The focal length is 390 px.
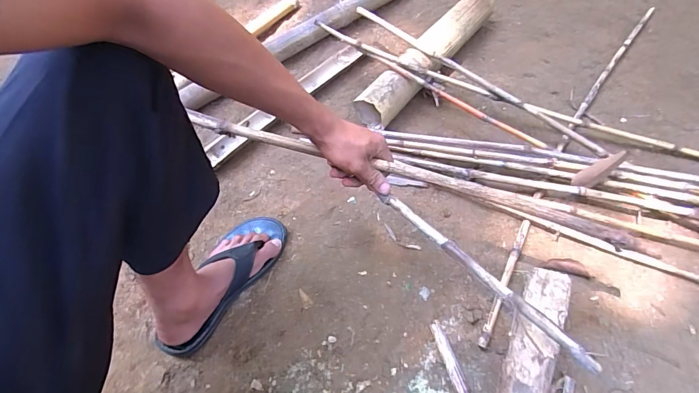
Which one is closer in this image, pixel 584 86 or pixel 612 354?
pixel 612 354

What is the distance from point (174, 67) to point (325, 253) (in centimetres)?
46.1

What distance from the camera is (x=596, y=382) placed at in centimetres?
61.2

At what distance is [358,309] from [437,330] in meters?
0.14

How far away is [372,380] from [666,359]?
471mm

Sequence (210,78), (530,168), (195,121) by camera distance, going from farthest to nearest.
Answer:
(530,168) → (195,121) → (210,78)

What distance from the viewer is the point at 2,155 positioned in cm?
31.4

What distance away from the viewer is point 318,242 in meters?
0.76

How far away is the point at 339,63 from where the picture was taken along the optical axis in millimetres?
981

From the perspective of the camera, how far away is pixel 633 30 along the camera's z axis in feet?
3.17

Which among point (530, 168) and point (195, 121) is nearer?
point (195, 121)

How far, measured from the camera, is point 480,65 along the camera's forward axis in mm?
985

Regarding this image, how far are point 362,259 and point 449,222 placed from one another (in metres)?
0.19

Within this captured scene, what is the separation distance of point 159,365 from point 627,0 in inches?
54.71

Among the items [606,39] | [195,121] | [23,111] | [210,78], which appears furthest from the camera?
[606,39]

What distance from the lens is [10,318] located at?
343 millimetres

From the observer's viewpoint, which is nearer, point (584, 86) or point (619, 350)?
point (619, 350)

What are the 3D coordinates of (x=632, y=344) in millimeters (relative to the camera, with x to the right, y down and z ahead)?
(463, 240, 640)

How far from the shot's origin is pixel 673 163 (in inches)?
31.56

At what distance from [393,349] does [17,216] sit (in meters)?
0.54

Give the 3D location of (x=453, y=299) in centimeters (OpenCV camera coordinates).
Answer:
(18.1, 17.9, 68.4)

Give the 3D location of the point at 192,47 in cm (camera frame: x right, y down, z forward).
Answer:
(-14.2, -13.5, 34.9)

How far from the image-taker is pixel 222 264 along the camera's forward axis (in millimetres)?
661
